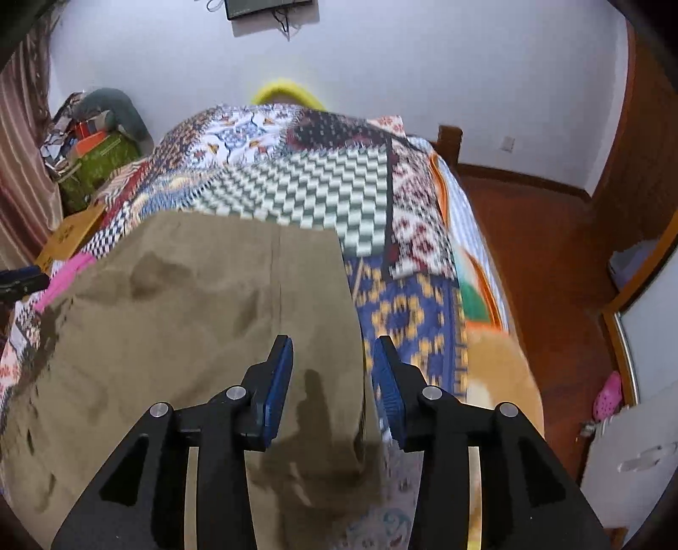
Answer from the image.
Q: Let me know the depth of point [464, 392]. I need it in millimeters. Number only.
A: 148
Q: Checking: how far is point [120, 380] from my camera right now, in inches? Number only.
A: 5.8
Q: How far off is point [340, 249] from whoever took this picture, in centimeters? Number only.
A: 24.4
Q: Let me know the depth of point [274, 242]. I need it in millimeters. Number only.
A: 239
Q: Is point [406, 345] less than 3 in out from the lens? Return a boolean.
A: False
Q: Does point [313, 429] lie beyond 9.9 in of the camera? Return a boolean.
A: False
